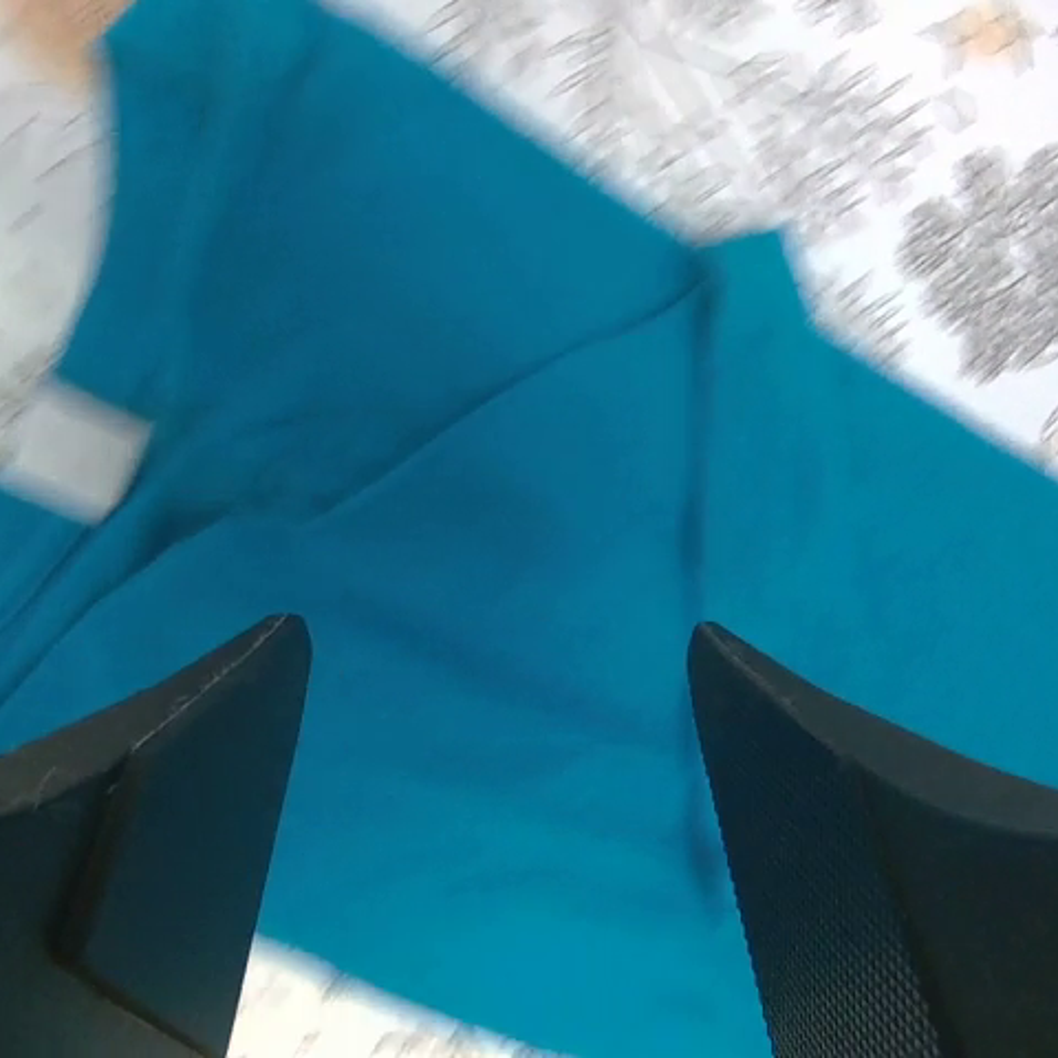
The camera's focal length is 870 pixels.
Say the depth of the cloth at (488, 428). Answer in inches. Approximately 7.9 in.
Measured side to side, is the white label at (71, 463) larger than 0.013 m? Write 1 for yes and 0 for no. 1
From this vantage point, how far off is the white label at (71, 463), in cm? Approximately 19.7 cm.
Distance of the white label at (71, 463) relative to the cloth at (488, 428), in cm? The distance is about 9.6 cm.
